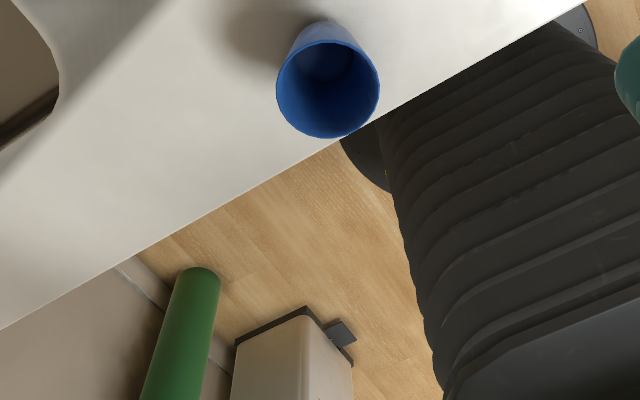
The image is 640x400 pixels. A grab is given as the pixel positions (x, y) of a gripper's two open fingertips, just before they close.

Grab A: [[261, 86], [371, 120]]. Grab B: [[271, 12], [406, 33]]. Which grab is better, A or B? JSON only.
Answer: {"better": "A", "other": "slips"}

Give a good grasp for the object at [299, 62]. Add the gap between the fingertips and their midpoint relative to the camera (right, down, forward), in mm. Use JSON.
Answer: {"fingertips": [[265, 60], [384, 50]], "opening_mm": 88, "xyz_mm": [3, -107, 414]}

